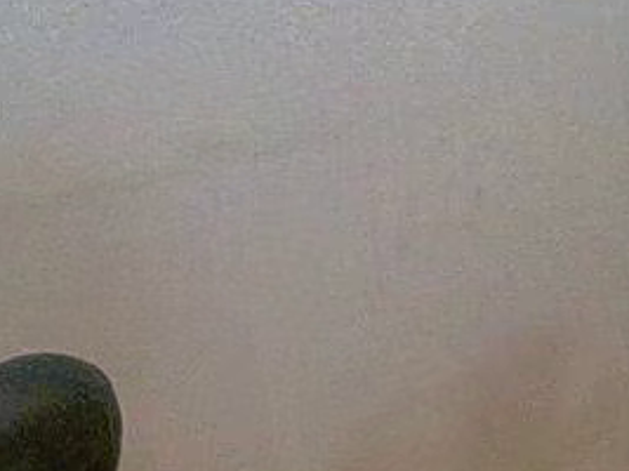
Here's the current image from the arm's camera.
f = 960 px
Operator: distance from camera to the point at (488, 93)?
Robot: 18.5 inches
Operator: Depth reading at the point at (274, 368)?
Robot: 19.8 inches
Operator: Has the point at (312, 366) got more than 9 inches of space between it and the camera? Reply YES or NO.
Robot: YES
